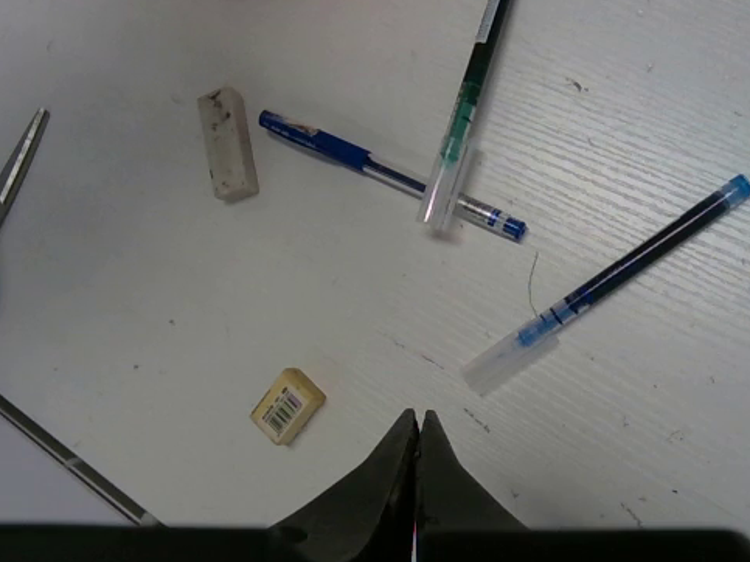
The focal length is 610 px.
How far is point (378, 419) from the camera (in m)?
0.293
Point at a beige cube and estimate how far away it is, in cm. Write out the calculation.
Location: (288, 407)
Endpoints: (265, 433), (309, 379)
Size in pixels = sqrt((309 - 265)^2 + (433 - 379)^2) = 70 px
True size ≈ 3.4 cm
Depth = focal length * true size / size in pixels = 610 * 3.4 / 70 = 29.6 cm
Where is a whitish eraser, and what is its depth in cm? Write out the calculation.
Location: (225, 145)
Endpoints: (218, 88), (238, 201)
Size in pixels = sqrt((238 - 218)^2 + (201 - 88)^2) = 115 px
True size ≈ 5.8 cm
Depth = focal length * true size / size in pixels = 610 * 5.8 / 115 = 30.8 cm
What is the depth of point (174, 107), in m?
0.329
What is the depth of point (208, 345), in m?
0.323
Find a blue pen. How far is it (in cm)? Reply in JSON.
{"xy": [367, 168], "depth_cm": 29.1}
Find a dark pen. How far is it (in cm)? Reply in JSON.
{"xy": [468, 98], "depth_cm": 26.6}
